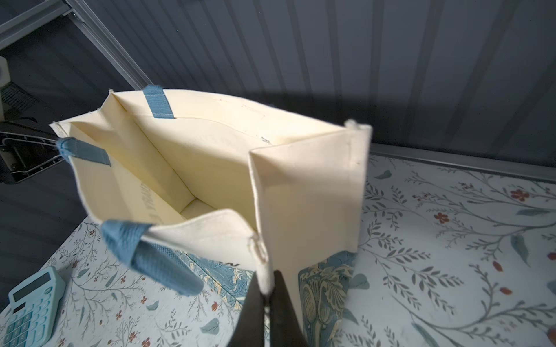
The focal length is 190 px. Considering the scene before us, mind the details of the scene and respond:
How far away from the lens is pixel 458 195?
0.28 m

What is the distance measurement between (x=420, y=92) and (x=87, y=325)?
704 mm

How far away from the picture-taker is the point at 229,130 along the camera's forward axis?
7.94 inches

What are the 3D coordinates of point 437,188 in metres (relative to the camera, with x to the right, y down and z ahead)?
(0.251, 0.025, 0.290)

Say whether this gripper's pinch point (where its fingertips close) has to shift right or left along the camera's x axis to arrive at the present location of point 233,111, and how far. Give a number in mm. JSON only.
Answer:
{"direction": "left", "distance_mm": 33}

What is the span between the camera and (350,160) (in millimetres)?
119

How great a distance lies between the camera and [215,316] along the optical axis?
0.996 ft

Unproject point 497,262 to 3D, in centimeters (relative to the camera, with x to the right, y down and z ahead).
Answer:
(26.6, 10.0, 22.7)

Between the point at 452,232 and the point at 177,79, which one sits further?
the point at 177,79

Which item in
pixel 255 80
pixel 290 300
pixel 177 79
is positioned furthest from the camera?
pixel 177 79

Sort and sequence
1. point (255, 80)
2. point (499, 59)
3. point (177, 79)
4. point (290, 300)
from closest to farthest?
point (290, 300)
point (499, 59)
point (255, 80)
point (177, 79)

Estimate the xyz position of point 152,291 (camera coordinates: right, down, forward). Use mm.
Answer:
(-219, 213, 366)

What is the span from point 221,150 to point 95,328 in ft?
1.38

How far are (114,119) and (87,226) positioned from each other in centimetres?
47.4

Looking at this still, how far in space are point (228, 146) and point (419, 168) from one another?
0.997 feet

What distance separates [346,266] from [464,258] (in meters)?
0.14

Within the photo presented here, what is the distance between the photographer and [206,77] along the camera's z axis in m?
0.50

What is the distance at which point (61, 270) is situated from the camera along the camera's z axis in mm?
488

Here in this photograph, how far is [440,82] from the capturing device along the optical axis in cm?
27.3

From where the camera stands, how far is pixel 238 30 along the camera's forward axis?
0.36m

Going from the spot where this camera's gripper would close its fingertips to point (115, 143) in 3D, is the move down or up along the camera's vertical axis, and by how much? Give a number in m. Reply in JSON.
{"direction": "up", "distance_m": 0.084}

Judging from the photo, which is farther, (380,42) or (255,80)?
(255,80)

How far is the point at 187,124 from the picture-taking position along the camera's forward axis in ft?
0.78

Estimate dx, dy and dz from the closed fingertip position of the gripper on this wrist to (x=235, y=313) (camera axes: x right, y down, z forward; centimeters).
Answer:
(-5.2, 15.2, 19.9)

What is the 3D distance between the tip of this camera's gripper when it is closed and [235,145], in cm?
14.7

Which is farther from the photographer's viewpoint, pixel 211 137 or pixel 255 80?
pixel 255 80

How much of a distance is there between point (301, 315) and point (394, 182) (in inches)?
12.48
